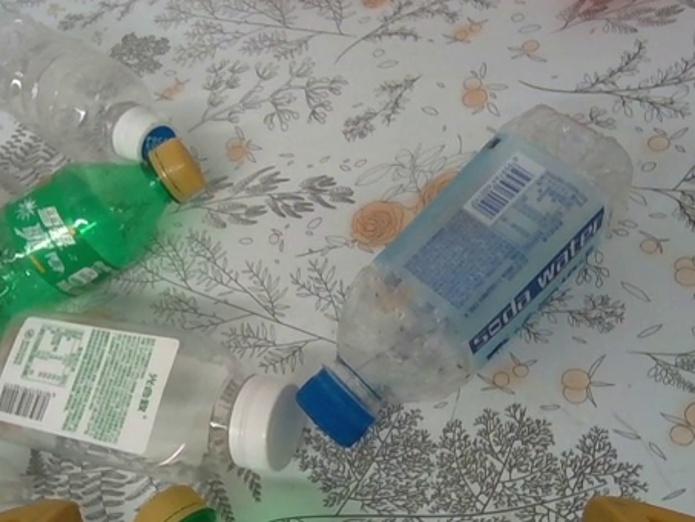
1. How long is the white-labelled bottle at (519, 218), as best you can tell in millimeters?
159 mm
2. Give the 3D distance separating the white-labelled bottle at (519, 218) and the green bottle at (83, 224). Answer in millimeters.
207 mm
3. Determine whether the white-labelled bottle at (519, 218) is wider than 110 mm. Yes or no?
No
4. As seen in the photo, which lies farther from the camera: the green bottle at (83, 224) or the white-labelled bottle at (519, 218)?
The green bottle
5. Wider than 30 mm? I mean the blue cap at (324, 398). Yes or no?
No
6. What's the biggest dimension of the blue cap at (324, 398) in millimeters?
31 mm
